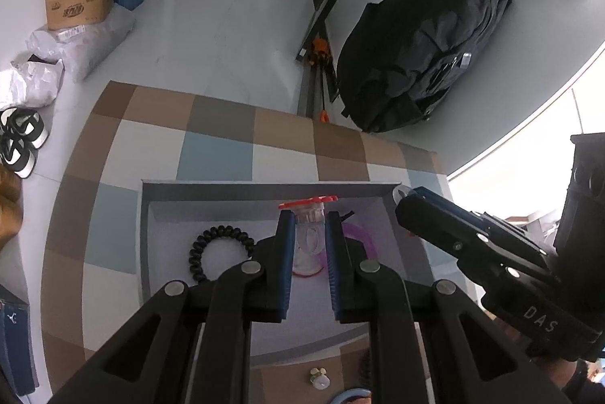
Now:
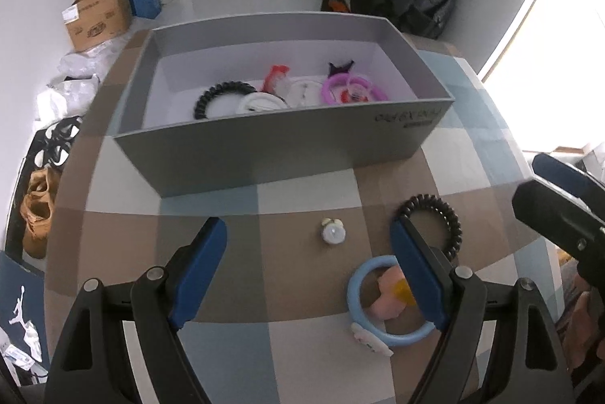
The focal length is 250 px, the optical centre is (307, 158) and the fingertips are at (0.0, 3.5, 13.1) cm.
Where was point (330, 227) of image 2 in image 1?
[319, 380]
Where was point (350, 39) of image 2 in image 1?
[357, 196]
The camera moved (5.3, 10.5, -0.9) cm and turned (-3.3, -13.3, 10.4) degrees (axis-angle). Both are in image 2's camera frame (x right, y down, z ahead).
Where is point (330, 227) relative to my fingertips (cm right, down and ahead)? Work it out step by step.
Same point in image 1: (319, 380)
Lens distortion: too large to triangulate
Depth ~ 13.4 cm
Right of the camera = (x - centre x) * depth / focal length = (330 - 307) * 13.4 / 250 = 1.2 cm
Down from the camera = (y - centre y) * depth / focal length = (227 - 158) * 13.4 / 250 = 3.7 cm
From the fingertips = (right, down, depth) - fingertips = (1.2, 3.7, 13.4) - (0.0, 3.5, 13.1) = (1.2, 0.2, 0.3) cm
Would the fingertips close on that exact spot? yes
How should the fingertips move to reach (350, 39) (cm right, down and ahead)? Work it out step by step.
Same point in image 1: (357, 196)
Lens distortion: too large to triangulate
Depth ~ 18.6 cm
Right of the camera ~ 3.5 cm
Down from the camera ~ -9.8 cm
From the fingertips = (right, down, depth) - fingertips = (3.5, -9.8, 18.6) - (0.0, 3.5, 13.1) = (3.5, -13.3, 5.5) cm
Would the fingertips close on that exact spot? no
